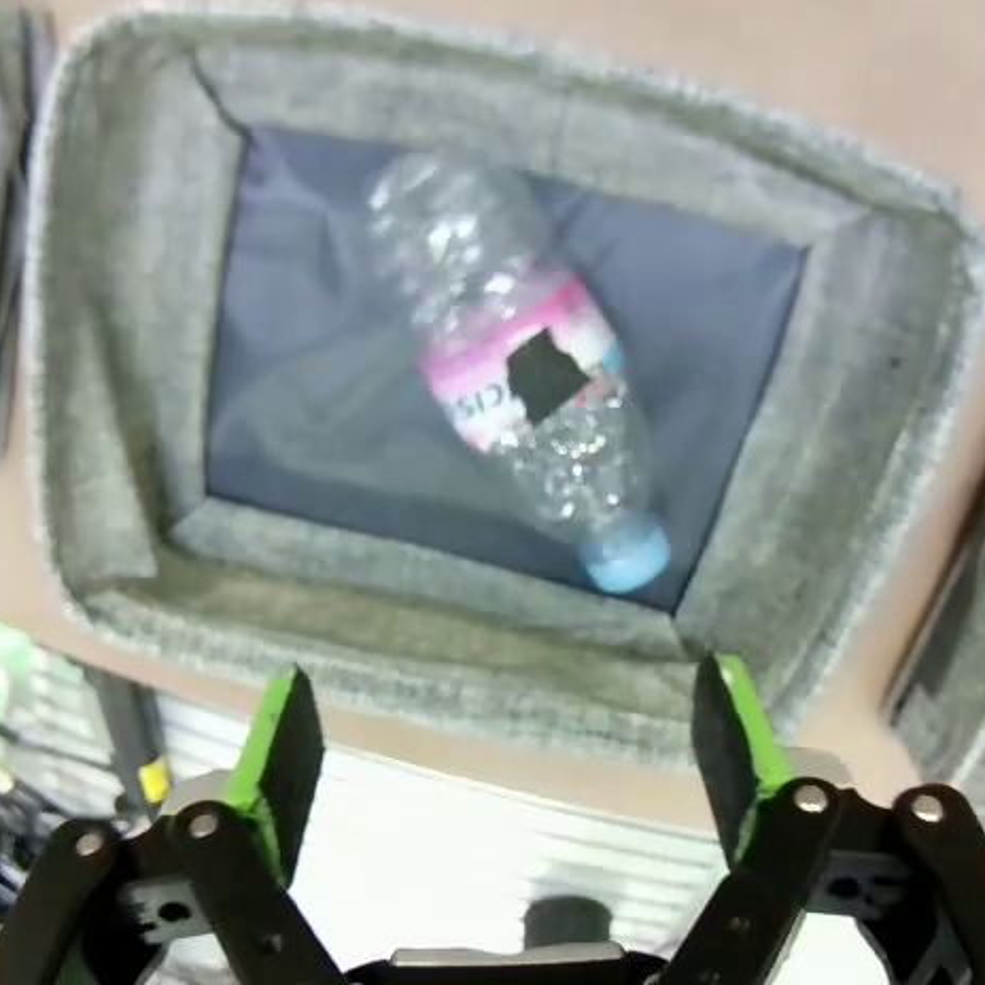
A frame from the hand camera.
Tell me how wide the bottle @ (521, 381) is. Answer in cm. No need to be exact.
6 cm

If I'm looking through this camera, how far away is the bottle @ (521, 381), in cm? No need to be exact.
24 cm

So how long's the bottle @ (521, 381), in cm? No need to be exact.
17 cm

